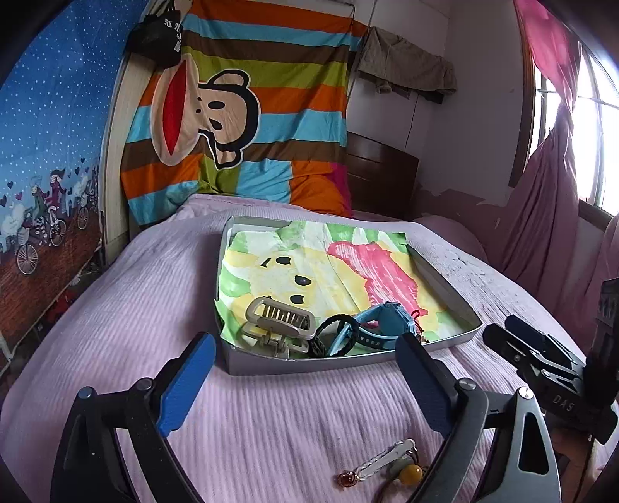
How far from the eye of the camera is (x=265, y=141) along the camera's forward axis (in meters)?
1.213

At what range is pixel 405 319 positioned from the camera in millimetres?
230

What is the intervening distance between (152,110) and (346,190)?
125.8 cm

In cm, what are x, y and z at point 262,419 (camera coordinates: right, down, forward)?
(-3.1, 10.6, 14.4)

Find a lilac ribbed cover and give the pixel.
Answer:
[135,309]

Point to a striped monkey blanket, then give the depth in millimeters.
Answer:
(232, 127), 1144 millimeters

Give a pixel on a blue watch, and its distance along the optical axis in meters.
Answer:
(381, 323), 0.248 meters

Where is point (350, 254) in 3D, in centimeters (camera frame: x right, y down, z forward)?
(7.4, -2.6, 39.7)

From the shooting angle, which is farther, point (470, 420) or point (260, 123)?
point (260, 123)

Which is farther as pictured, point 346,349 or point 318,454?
point 346,349

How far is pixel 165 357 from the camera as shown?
0.482 feet

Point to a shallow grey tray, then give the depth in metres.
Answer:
(309, 365), 0.183 metres

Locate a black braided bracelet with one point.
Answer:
(329, 329)

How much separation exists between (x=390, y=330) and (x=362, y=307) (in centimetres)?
6.3

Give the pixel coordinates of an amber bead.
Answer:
(411, 475)

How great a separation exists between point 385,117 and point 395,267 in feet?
5.152

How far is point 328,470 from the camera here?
0.120 meters

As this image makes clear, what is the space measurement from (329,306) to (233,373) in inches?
5.68

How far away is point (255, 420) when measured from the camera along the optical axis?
0.141 m

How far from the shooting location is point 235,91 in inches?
42.72

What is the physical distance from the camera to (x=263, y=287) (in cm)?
27.9

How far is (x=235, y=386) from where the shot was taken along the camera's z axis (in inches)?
6.48

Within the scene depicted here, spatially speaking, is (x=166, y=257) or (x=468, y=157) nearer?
(x=166, y=257)
